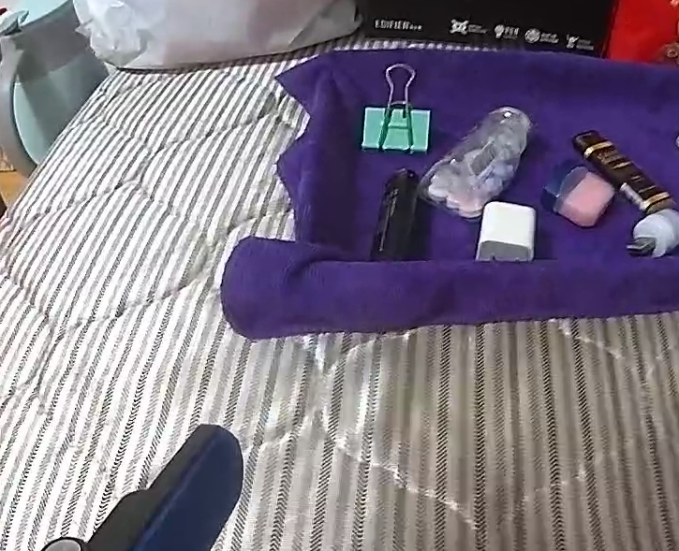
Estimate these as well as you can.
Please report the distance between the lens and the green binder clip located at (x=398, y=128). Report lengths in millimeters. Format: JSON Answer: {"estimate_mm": 352}
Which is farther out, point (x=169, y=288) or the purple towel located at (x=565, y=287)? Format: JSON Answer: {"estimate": "point (x=169, y=288)"}
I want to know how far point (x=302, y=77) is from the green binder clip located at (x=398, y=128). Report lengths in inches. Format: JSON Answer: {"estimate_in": 3.1}
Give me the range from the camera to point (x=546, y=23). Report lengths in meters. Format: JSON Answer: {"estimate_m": 0.428}
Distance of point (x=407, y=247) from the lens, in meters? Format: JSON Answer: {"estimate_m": 0.285}
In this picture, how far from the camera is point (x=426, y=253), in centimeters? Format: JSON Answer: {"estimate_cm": 29.7}
